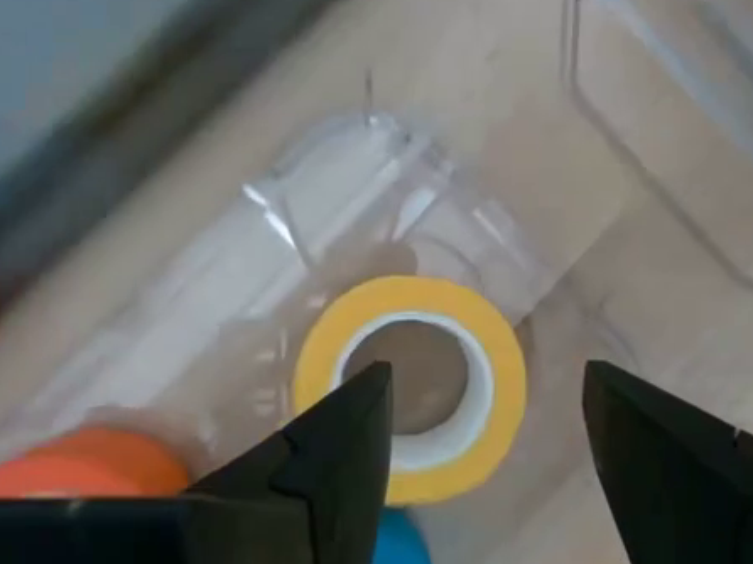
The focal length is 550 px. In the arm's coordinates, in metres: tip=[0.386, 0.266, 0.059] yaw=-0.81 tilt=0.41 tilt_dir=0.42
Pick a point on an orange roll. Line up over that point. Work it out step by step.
Orange roll: pixel (68, 465)
Spot straight below the gripper: (440, 354)
Gap right in the image ≈ -0.098 m
Gap up in the image ≈ -0.026 m
Image right, in the arm's axes = (cos(yaw), sin(yaw)) = (cos(-0.81), sin(-0.81)) = (0.689, -0.724)
Image up, in the arm's axes = (-sin(yaw), cos(yaw)) = (0.724, 0.689)
Move = gap right · image right + gap up · image up = -0.098 · (0.689, -0.724) + (-0.026) · (0.724, 0.689) = (-0.086, 0.053) m
Goal = tip + move = (0.386, 0.266) + (-0.086, 0.053) = (0.300, 0.319) m
Distance to move = √((-0.086)² + 0.053²) = 0.101 m
Lined up before the move (within 0.02 m)? 0.101 ≥ 0.02, so no
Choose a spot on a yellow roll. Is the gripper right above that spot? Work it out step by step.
Yellow roll: pixel (409, 380)
Spot straight below the gripper: (440, 354)
Gap right in the image ≈ -0.009 m
Gap up in the image ≈ -0.008 m
Image right, in the arm's axes = (cos(yaw), sin(yaw)) = (cos(-0.81), sin(-0.81)) = (0.689, -0.724)
Image up, in the arm's axes = (-sin(yaw), cos(yaw)) = (0.724, 0.689)
Move = gap right · image right + gap up · image up = -0.009 · (0.689, -0.724) + (-0.008) · (0.724, 0.689) = (-0.012, 0.001) m
Goal = tip + move = (0.386, 0.266) + (-0.012, 0.001) = (0.374, 0.267) m
Distance to move = √((-0.012)² + 0.001²) = 0.012 m
Lined up (within 0.02 m)? 0.012 < 0.02, so yes
